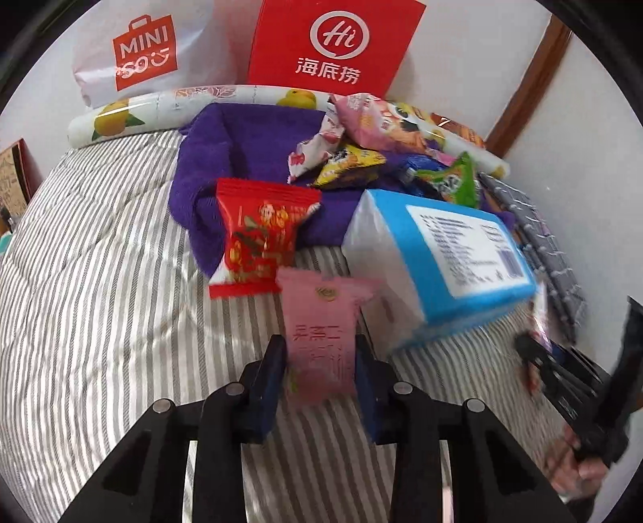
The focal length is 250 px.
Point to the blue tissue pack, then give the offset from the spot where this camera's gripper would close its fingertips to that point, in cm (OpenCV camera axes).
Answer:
(450, 256), offset (7.4, -4.7, -0.8)

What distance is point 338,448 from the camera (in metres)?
0.107

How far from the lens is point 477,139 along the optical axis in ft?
1.518

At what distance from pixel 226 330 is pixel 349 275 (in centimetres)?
9.0

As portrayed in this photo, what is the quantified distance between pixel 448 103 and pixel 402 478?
691 millimetres

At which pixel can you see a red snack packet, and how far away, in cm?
[256, 237], 12.0 cm

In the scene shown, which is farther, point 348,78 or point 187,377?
point 348,78

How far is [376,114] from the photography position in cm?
15.8

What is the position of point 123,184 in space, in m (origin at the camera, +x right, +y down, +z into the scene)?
(-0.187, -0.091, 0.171)

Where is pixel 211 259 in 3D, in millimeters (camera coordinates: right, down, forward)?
(-62, -12, 137)

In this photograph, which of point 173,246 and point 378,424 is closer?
point 378,424

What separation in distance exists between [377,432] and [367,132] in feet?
0.635

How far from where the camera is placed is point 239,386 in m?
0.077

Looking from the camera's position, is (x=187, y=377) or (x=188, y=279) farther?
(x=188, y=279)

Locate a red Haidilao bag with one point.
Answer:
[334, 40]

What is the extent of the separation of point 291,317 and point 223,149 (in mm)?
148

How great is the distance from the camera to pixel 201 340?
0.124 meters

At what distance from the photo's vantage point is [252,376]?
8.5 cm

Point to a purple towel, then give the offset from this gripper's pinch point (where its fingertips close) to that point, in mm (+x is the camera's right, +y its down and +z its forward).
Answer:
[241, 136], offset (-86, -199, 109)

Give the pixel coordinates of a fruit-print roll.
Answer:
(128, 116)

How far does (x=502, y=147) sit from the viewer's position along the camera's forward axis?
0.508 m

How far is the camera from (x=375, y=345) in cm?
14.3

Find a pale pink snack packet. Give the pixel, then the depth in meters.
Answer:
(322, 330), 0.106 meters
